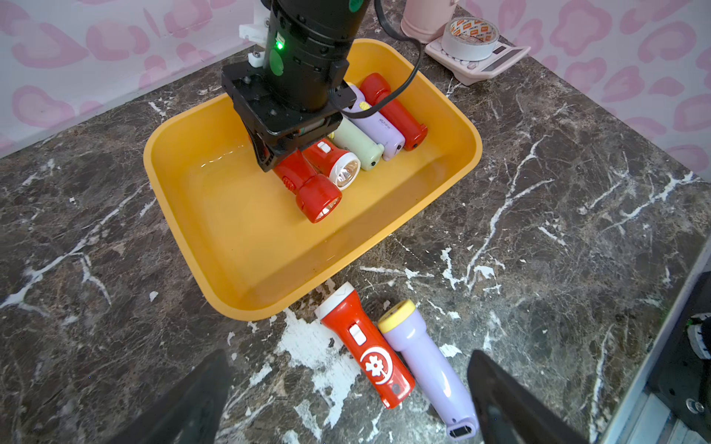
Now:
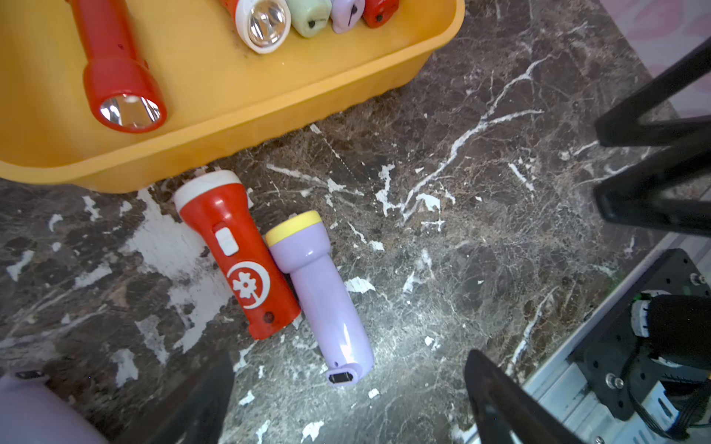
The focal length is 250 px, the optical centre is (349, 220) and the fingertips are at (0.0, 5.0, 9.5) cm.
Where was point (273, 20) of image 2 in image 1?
[351, 170]
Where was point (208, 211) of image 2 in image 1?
[342, 315]
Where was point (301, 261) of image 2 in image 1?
[410, 340]
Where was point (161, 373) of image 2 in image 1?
out of view
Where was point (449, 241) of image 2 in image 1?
[509, 301]
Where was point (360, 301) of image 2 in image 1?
[452, 364]
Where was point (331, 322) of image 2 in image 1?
[441, 385]
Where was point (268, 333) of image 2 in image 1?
[396, 403]
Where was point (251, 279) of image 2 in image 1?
[378, 360]
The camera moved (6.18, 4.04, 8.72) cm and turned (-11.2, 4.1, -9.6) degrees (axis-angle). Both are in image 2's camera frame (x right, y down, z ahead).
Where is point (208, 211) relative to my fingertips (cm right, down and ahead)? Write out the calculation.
In image 1: (342, 315)
Lens distortion: small
Corrected for the turn = (342, 315) rotated by (11.2, -4.1, 9.6) degrees = (314, 259)
Disparity in x = 314 - 208 = 106 px
Pixels from centre = 314 - 349 = -35 px
Depth = (focal length · move right - pixels from centre · move ahead) / disparity = (250 · 6.18 - (-35) · 8.72) / 106 = (1545 - (-305.2)) / 106 = 1850.2 / 106 = 17.5 cm
Right of the camera = (x - centre x) · depth / focal length = (208 - 349) · 17.5 / 250 = -9.9 cm
Down from the camera = (y - centre y) · depth / focal length = (211 - 220) · 17.5 / 250 = -0.6 cm
Offset = (right, down, depth) - fingertips = (-9.9, -0.6, 17.5) - (0.0, 5.0, 9.5) = (-9.9, -5.6, 8.0) cm
If I closed now, would that point be between the fingertips? no
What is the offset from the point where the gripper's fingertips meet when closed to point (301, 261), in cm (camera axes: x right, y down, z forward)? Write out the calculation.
In image 1: (410, 340)
Lens distortion: small
Corrected for the turn = (410, 340) rotated by (11.2, -4.1, 9.6) degrees = (373, 290)
Disparity in x = 373 - 301 = 72 px
Pixels from centre = 373 - 349 = 24 px
Depth = (focal length · move right - pixels from centre · move ahead) / disparity = (250 · 6.18 - 24 · 8.72) / 72 = (1545 - 209.28) / 72 = 1335.72 / 72 = 18.6 cm
Right of the camera ≈ -3.5 cm
Down from the camera ≈ 2.8 cm
Offset = (right, down, depth) - fingertips = (-3.5, 2.8, 18.6) - (0.0, 5.0, 9.5) = (-3.5, -2.2, 9.1) cm
If I closed now, would that point be between the fingertips? no
